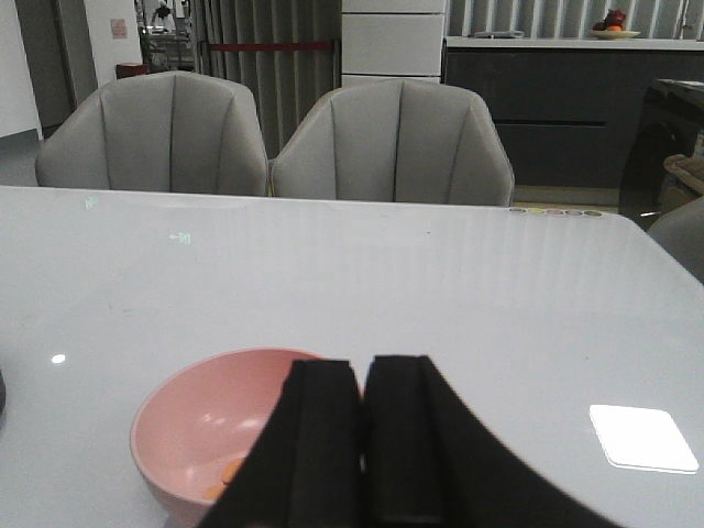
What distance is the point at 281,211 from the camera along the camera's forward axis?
2.783 ft

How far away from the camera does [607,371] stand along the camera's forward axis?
1.516 ft

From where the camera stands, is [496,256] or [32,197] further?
[32,197]

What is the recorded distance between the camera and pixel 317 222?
80.0 centimetres

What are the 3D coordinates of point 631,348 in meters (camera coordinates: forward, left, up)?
(0.495, -0.256, -0.088)

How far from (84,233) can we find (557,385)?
632 mm

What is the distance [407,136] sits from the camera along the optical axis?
3.775 feet

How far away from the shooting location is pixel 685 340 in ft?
1.67

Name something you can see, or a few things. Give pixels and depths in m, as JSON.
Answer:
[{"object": "round pink bowl", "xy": [182, 436], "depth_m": 0.345}, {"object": "glossy white table", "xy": [440, 287], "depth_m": 0.605}]

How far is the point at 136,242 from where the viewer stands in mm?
723

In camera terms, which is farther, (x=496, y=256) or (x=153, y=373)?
(x=496, y=256)

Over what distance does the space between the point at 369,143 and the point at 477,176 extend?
246mm

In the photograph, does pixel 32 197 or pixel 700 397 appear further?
pixel 32 197

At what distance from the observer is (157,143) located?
3.963ft

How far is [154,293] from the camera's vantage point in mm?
588

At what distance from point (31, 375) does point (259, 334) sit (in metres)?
0.19

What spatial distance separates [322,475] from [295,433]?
0.036 feet

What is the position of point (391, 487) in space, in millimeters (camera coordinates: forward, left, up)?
(76, -6, -33)
